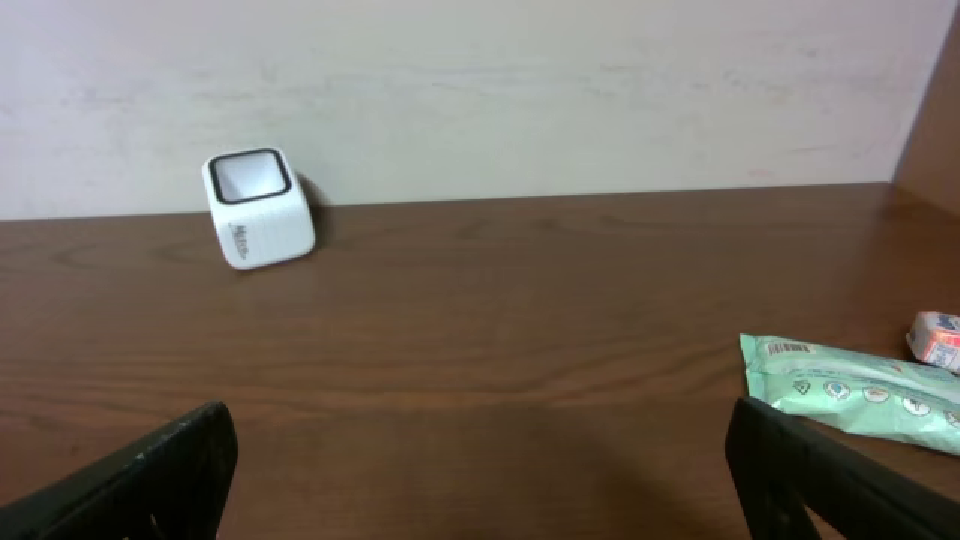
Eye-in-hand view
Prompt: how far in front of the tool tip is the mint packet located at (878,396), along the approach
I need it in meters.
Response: The forward distance from the fingertips along the tool axis to the mint packet located at (878,396) is 0.159 meters.

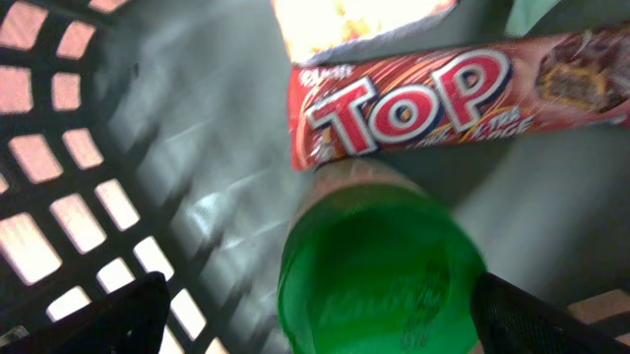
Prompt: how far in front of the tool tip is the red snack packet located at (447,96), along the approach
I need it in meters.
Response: The forward distance from the fingertips along the tool axis to the red snack packet located at (447,96) is 0.074 meters.

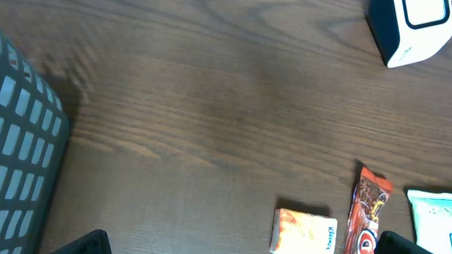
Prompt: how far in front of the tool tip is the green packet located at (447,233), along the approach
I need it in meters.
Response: The forward distance from the fingertips along the tool axis to the green packet located at (447,233) is 0.194 meters.

